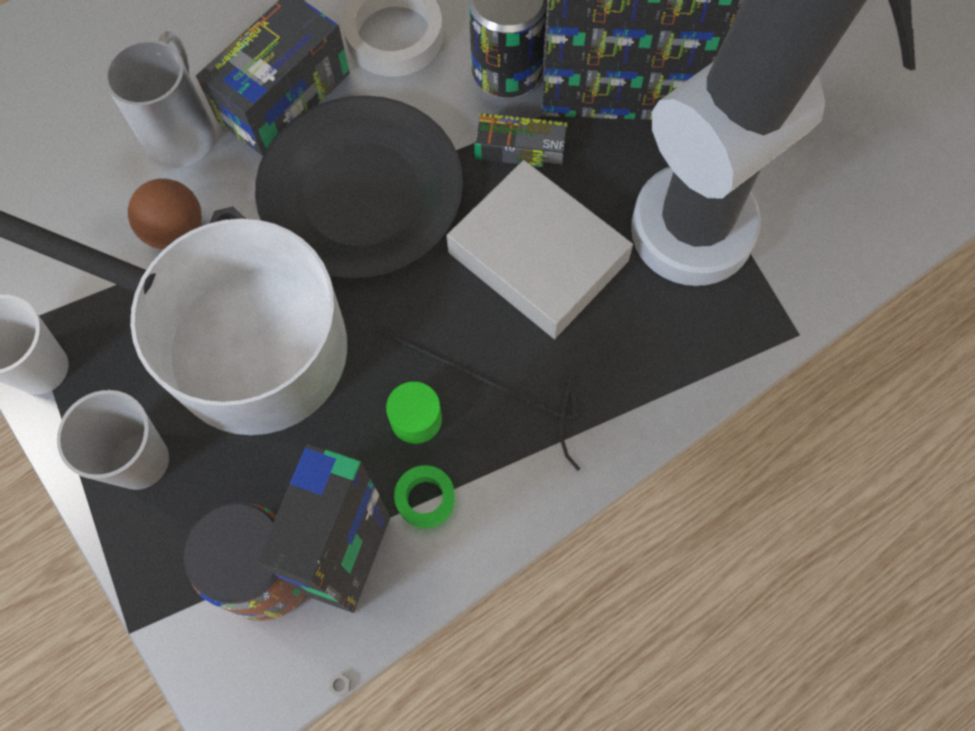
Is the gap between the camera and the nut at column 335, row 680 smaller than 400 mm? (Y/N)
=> N
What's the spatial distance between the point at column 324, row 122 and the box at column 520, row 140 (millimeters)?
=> 197 mm
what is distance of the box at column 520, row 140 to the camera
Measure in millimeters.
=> 957 mm
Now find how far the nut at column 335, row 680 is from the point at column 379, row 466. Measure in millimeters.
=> 184 mm
